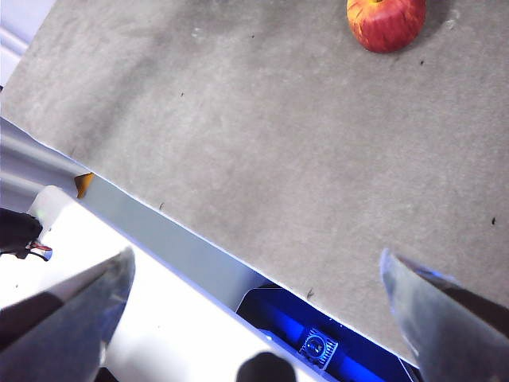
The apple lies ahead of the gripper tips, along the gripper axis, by 24.0 cm.
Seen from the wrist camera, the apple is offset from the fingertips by 11.2 cm to the right.
